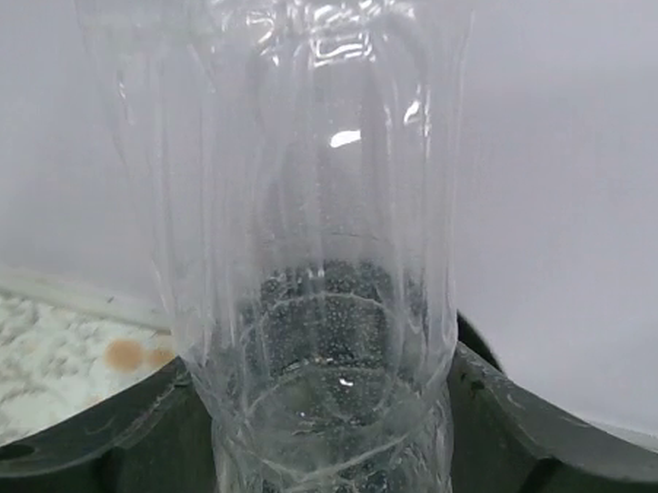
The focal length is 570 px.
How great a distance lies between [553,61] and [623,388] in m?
0.527

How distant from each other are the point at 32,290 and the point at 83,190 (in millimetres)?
173

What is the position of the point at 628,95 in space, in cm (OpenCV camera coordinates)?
(22.5, -11.3, 42.6)

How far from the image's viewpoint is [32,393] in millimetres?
569

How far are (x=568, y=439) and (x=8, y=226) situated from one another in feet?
2.050

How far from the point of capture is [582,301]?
61.3 centimetres

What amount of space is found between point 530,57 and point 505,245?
0.201m

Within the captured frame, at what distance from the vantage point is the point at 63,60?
0.435 meters

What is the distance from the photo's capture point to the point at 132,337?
2.110ft

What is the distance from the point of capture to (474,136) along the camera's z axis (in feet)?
1.514

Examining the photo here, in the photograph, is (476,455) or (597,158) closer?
(476,455)

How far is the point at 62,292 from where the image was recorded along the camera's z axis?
2.115 ft

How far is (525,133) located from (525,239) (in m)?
0.128

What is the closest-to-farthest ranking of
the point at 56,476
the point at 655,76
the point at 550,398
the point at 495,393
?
the point at 56,476, the point at 495,393, the point at 655,76, the point at 550,398

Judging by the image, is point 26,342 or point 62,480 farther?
point 26,342

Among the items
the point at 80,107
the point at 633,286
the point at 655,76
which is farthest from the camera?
the point at 633,286

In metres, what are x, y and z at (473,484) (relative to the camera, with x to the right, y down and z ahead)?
(0.028, 0.046, 0.107)

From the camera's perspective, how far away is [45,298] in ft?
2.084

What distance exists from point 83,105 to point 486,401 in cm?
45.2

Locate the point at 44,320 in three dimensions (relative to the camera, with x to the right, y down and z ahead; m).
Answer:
(-0.310, 0.081, 0.620)

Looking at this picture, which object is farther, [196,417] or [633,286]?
[633,286]

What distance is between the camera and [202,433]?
115 mm

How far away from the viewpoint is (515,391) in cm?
10.1
